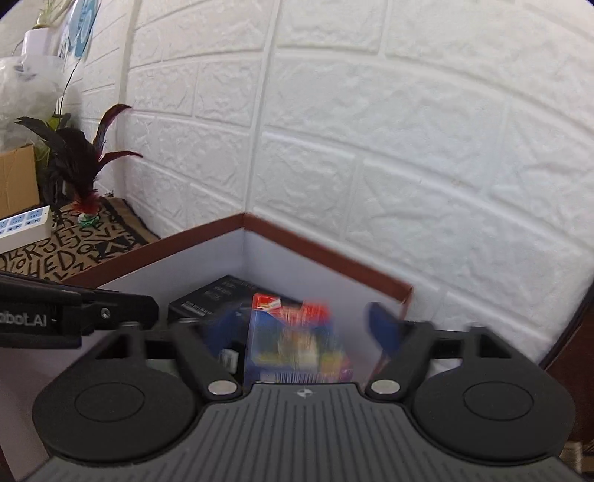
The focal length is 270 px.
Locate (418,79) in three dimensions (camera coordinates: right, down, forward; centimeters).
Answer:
(7.9, -11.3, 15.8)

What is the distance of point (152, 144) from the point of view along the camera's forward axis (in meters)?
0.347

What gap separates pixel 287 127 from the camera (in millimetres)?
227

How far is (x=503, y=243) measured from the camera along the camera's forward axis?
0.163m

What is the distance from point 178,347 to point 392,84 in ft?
0.659

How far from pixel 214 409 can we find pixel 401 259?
190 millimetres

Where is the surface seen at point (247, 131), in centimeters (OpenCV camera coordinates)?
(-5.6, -10.6, 25.0)

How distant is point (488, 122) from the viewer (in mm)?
143

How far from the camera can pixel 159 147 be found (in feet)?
1.108

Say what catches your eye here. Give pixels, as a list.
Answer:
- white power strip (22,226)
- cardboard box (17,178)

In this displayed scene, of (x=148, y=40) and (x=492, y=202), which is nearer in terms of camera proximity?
(x=492, y=202)

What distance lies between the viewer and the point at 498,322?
17.9cm

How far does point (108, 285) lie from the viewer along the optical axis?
0.544ft

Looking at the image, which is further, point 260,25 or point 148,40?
point 148,40

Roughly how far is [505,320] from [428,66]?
202 millimetres

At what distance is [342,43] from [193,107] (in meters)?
0.190

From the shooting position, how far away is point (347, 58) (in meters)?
0.178
